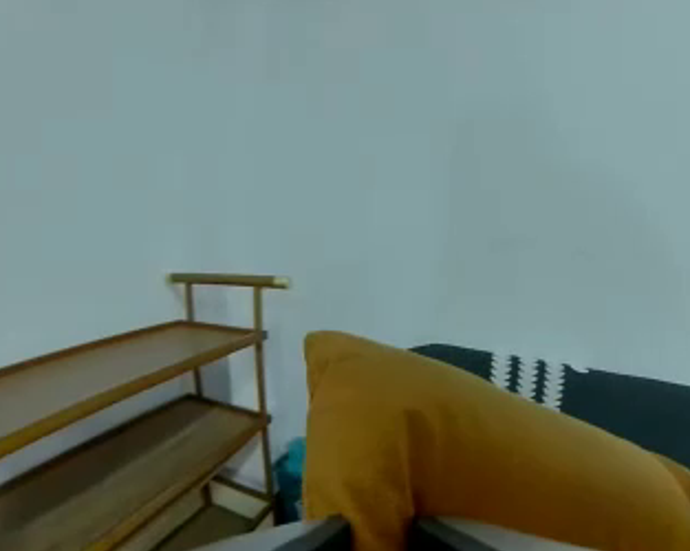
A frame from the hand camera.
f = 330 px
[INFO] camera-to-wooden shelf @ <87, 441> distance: 59.7 centimeters.
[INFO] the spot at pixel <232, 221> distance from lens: 97.3 centimeters.
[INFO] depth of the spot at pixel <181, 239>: 91.0 centimeters.
